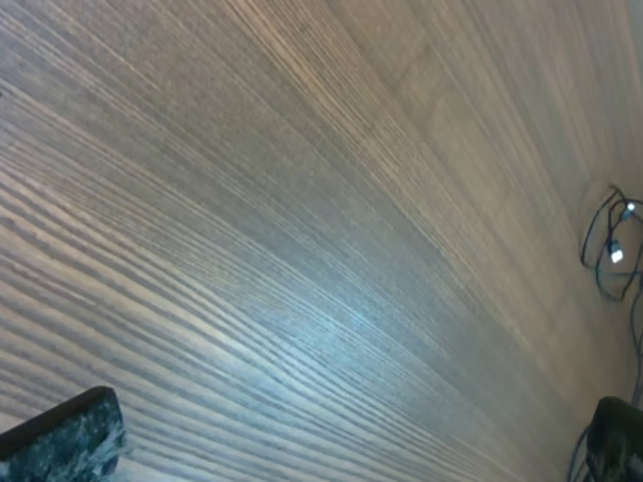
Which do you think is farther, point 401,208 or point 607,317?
point 607,317

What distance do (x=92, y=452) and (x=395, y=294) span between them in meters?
0.291

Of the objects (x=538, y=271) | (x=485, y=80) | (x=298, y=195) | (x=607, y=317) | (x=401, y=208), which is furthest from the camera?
(x=607, y=317)

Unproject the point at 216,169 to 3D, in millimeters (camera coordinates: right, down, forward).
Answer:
(-53, -37, 255)

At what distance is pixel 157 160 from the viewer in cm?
23.6

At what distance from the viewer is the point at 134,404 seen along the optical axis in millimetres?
253

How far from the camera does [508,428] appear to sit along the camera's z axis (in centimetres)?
53.1

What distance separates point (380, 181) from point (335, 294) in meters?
0.082

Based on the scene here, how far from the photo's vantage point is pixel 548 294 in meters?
0.532

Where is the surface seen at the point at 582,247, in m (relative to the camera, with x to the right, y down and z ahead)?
(0.316, 0.008, 0.566)

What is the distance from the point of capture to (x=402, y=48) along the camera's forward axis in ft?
1.049

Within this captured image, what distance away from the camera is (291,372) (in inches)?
12.37

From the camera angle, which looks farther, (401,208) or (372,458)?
(372,458)

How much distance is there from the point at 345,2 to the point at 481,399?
0.387 meters

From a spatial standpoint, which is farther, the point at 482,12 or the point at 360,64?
the point at 482,12

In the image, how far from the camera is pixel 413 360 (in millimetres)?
394

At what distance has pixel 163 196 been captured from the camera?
0.241 m

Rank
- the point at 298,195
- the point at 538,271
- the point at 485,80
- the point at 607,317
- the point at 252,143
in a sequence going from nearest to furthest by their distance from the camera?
1. the point at 252,143
2. the point at 298,195
3. the point at 485,80
4. the point at 538,271
5. the point at 607,317

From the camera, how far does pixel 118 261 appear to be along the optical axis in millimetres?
235

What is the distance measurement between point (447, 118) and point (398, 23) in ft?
0.272

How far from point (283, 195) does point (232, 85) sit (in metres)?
0.066

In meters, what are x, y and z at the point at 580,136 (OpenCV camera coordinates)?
(0.280, -0.113, 0.505)

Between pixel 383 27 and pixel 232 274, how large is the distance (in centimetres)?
17.9
